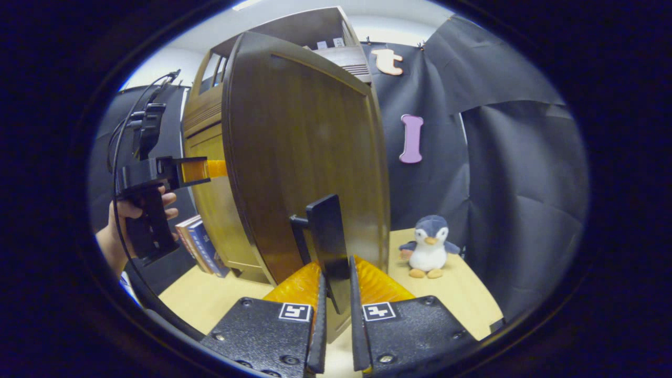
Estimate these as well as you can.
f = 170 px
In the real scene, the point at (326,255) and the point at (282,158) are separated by 9.3cm, point to point.
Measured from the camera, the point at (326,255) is 10.7cm away.
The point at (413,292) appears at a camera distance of 36.5cm.
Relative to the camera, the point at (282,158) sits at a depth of 13.3cm.
